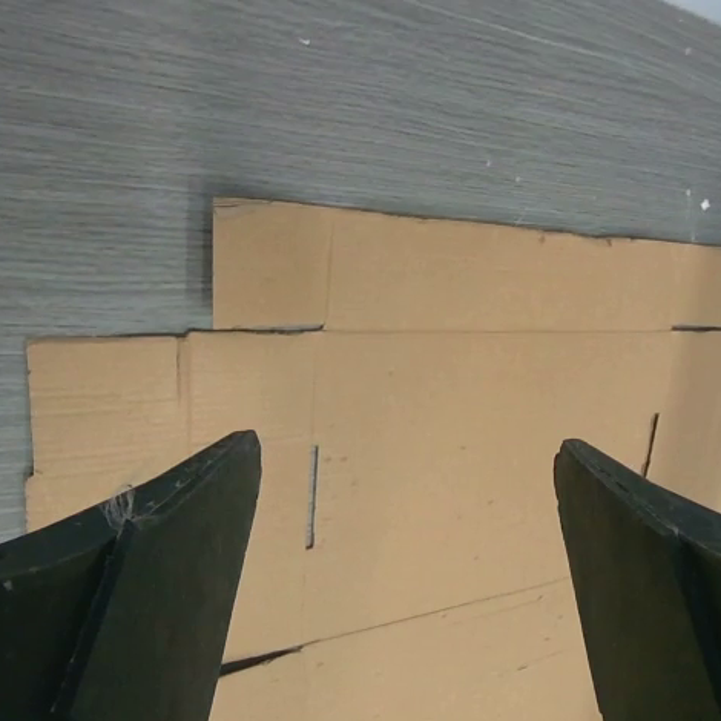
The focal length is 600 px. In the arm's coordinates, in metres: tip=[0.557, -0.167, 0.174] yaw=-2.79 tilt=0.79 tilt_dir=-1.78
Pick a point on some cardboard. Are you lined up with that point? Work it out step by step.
Cardboard: at (473, 345)
Where the gripper would land, going straight down: (247, 336)
Error right in the image ~ 0.126 m
Error up in the image ~ -0.015 m
Image right, in the arm's axes = (cos(yaw), sin(yaw)) = (cos(-2.79), sin(-2.79)) = (-0.939, -0.344)
Image up, in the arm's axes = (-sin(yaw), cos(yaw)) = (0.344, -0.939)
Move = error right * image right + error up * image up = 0.126 * (-0.939, -0.344) + (-0.015) * (0.344, -0.939) = (-0.123, -0.029) m
New position = tip + move = (0.557, -0.167) + (-0.123, -0.029) = (0.434, -0.196) m
Length of the move = sqrt((-0.123)**2 + (-0.029)**2) = 0.126 m
Lined up (within 0.02 m)? 0.126 >= 0.02, so no
